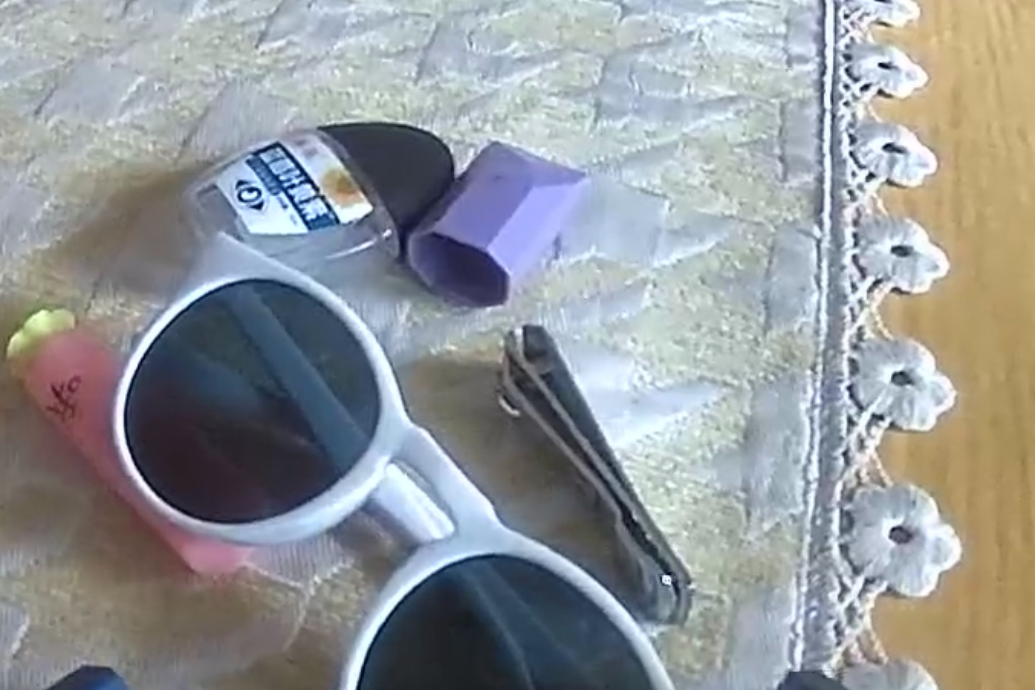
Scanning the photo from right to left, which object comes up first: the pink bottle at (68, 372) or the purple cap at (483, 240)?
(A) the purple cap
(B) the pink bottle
(A)
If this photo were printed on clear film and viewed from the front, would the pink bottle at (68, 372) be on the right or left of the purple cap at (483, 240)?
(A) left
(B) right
(A)
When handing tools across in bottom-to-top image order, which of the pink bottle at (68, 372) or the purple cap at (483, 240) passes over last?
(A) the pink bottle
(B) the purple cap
(B)
